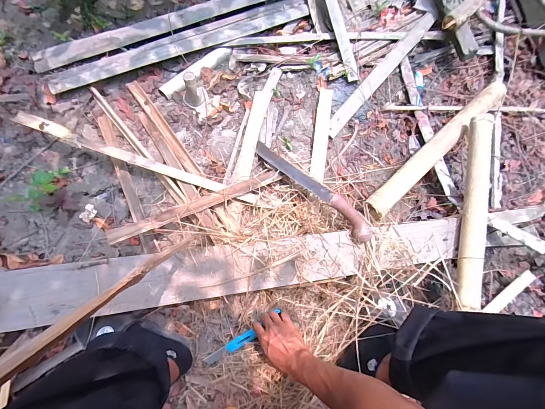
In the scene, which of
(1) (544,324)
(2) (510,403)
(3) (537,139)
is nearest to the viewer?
(2) (510,403)

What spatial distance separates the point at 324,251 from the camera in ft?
2.036

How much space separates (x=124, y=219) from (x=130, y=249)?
0.277 feet

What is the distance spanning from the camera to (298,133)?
0.848 metres

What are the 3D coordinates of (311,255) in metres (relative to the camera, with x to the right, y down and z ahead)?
(0.084, 0.111, 0.613)

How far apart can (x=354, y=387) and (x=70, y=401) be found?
1.047 feet

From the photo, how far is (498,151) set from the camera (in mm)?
841

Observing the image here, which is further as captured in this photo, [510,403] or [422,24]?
[422,24]

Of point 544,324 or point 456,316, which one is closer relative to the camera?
point 544,324

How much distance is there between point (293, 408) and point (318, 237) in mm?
373

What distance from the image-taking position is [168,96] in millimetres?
879

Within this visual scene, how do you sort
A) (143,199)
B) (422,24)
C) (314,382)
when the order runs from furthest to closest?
(422,24) > (143,199) > (314,382)

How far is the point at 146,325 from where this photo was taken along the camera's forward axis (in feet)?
2.137

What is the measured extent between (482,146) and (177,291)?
0.791 metres

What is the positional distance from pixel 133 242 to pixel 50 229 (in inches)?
9.23

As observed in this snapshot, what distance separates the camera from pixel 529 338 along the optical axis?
1.118 feet

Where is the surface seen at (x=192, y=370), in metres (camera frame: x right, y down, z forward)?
(-0.187, 0.385, 0.658)

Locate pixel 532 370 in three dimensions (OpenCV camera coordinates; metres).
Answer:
(0.302, 0.192, 0.328)

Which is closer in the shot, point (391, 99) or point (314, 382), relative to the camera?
point (314, 382)

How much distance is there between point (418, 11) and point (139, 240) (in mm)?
1198

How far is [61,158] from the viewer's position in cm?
81.1

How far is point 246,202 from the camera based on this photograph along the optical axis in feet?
2.410

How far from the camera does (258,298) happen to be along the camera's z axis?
0.674 meters
